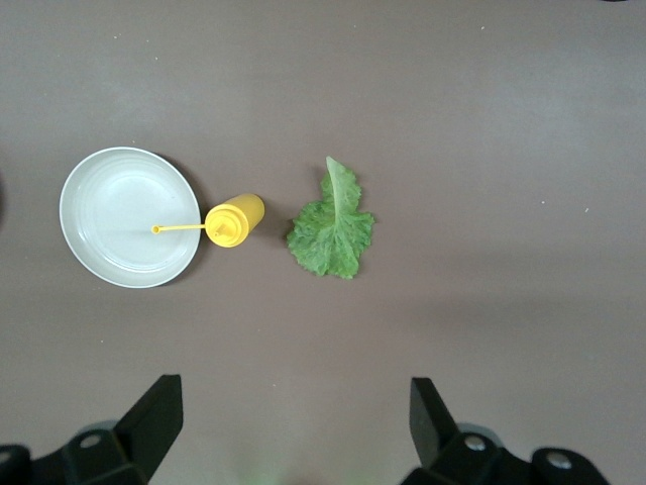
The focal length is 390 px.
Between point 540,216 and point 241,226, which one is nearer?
point 241,226

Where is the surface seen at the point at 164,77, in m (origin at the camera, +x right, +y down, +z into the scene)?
(-0.217, -0.225, 0.522)

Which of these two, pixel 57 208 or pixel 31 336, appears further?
pixel 31 336

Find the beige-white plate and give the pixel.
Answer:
(122,217)

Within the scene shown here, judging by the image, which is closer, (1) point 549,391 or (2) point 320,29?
(2) point 320,29

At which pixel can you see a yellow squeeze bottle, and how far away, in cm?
[233,219], 41.1 cm

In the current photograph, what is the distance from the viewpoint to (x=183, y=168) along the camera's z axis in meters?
0.548

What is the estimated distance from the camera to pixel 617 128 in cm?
52.8

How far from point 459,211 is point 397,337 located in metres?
0.211

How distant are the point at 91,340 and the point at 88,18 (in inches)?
18.11

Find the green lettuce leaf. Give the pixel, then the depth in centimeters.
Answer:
(331, 227), 54.4 centimeters

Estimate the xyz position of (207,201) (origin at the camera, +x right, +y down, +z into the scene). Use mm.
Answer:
(-169, -61, 558)

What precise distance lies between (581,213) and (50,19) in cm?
77.0

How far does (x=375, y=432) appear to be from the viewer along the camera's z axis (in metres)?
0.634

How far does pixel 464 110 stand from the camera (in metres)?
0.526

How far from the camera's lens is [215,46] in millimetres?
513

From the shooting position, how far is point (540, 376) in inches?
23.95

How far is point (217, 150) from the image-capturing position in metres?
0.542

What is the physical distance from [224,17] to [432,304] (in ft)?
1.610

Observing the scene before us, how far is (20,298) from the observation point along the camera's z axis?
1.946ft
